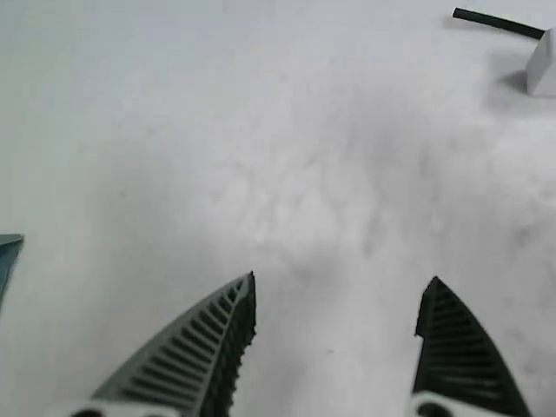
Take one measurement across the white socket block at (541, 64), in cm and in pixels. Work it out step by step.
Physical span ~ 2.4 cm
Endpoints: (541, 39), (541, 95)
Apparent span = 95 - 39 = 56 px
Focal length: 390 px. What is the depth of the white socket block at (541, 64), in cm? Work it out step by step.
Distance from the camera = focal length * physical span / apparent span = 390 * 2.4 / 56 = 16.7 cm
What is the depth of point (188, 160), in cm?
18.4
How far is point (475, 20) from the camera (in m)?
0.20
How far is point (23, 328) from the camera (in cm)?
16.4
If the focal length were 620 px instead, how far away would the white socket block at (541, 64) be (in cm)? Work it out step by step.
Distance from the camera = focal length * physical span / apparent span = 620 * 2.4 / 56 = 26.6 cm
